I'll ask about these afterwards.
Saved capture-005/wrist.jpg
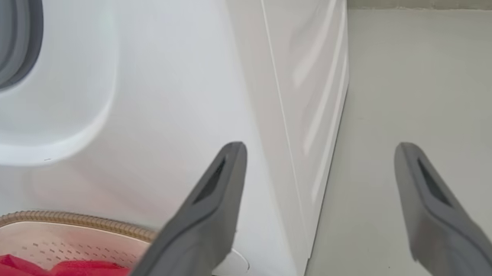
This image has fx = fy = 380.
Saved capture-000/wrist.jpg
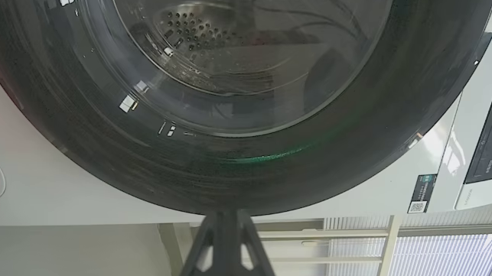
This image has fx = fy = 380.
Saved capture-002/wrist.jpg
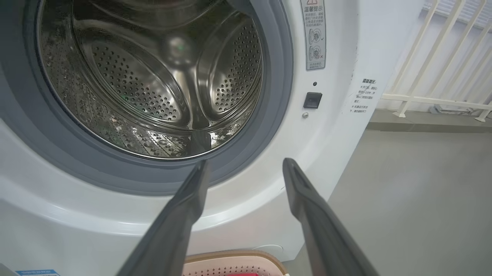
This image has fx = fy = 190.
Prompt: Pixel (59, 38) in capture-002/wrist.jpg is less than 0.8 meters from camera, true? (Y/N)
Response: Y.

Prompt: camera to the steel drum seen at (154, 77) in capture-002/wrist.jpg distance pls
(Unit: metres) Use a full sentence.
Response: The distance between the lens and the steel drum seen at (154, 77) in capture-002/wrist.jpg is 0.547 meters.

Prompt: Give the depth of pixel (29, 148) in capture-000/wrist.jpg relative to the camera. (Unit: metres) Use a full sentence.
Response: Pixel (29, 148) in capture-000/wrist.jpg appears at a camera distance of 0.451 meters.

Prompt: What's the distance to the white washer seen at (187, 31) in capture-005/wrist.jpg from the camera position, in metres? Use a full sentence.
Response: Looking through the camera, the white washer seen at (187, 31) in capture-005/wrist.jpg is about 0.236 meters away.

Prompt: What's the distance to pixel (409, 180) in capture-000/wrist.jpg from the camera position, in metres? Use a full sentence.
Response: Relative to the camera, pixel (409, 180) in capture-000/wrist.jpg sits at a depth of 0.505 meters.

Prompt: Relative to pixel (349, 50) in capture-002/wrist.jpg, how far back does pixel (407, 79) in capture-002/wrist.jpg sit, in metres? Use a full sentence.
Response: From the camera, pixel (407, 79) in capture-002/wrist.jpg is more distant than pixel (349, 50) in capture-002/wrist.jpg by 1.229 meters.

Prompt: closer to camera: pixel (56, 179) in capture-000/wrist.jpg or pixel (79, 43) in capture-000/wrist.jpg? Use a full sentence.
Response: Pixel (56, 179) in capture-000/wrist.jpg and pixel (79, 43) in capture-000/wrist.jpg differ in depth, and the closer of them is pixel (79, 43) in capture-000/wrist.jpg.

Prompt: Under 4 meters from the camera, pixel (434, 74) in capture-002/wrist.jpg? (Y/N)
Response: Y.

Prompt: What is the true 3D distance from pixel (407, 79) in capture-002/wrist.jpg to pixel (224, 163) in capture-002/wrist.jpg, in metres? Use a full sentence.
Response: A string stretched from pixel (407, 79) in capture-002/wrist.jpg to pixel (224, 163) in capture-002/wrist.jpg would measure 1.856 meters.

